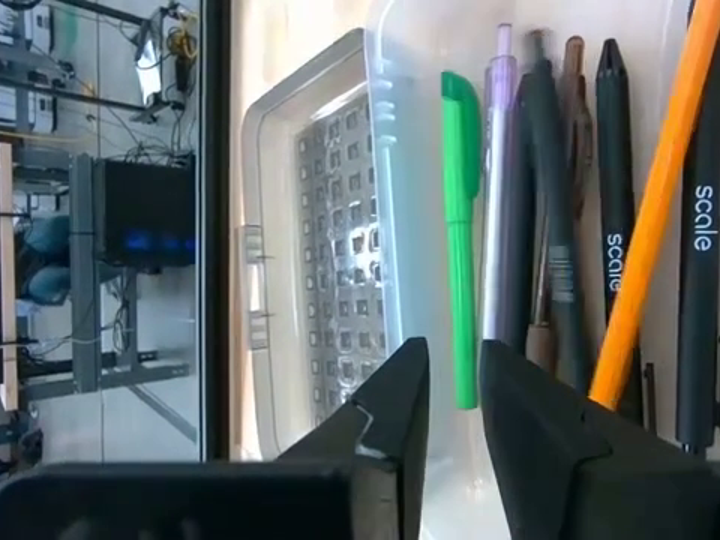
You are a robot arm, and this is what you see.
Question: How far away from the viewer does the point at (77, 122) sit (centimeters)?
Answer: 376.2 cm.

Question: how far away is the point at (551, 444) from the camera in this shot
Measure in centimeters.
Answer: 6.2 cm.

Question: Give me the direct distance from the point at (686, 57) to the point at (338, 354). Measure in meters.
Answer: 0.213 m.

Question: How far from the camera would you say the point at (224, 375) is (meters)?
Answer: 0.397 m.

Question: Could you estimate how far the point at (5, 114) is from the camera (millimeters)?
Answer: 3530 mm.

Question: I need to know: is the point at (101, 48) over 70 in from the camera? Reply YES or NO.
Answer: YES.

